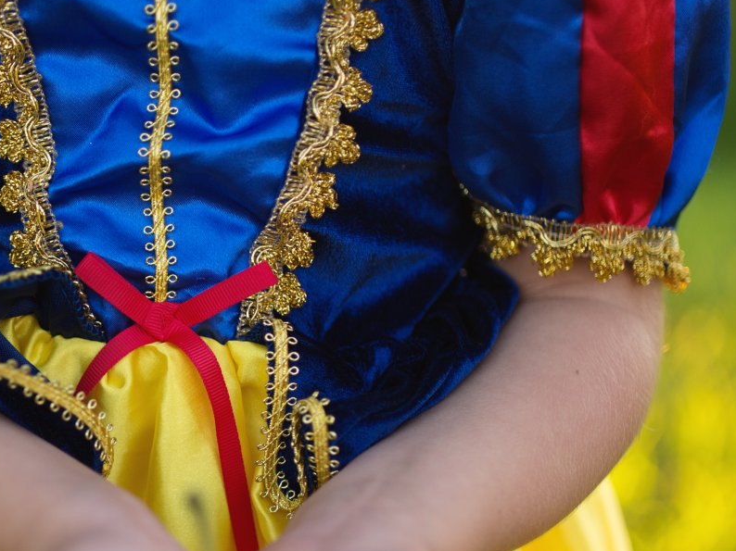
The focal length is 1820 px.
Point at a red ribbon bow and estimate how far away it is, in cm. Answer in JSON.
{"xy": [199, 355], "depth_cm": 54.4}
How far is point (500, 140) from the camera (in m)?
0.52
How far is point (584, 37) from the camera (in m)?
0.51
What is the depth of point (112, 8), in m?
0.54
